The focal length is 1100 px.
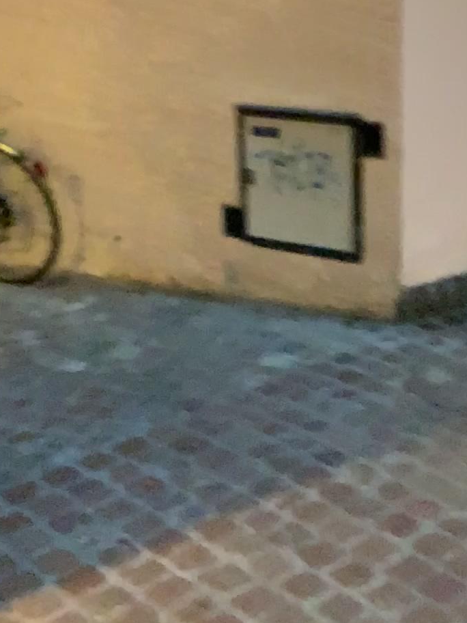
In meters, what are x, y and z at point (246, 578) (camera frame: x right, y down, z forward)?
(0.03, 0.58, 2.46)

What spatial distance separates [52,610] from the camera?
7.82 ft

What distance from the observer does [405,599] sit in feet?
7.73

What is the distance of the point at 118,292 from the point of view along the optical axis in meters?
4.57

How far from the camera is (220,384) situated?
3502 mm

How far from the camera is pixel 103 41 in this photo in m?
4.31

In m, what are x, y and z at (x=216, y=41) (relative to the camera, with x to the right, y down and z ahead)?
(-0.07, -1.00, 4.00)

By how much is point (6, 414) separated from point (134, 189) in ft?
4.45

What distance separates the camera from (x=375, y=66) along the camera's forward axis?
3639 millimetres

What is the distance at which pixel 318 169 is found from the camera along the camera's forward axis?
391cm

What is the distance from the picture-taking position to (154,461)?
3019 millimetres

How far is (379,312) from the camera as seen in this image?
3.94 meters

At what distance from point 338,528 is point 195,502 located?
376 mm

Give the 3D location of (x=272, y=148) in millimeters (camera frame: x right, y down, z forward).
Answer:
(142, -597, 3999)
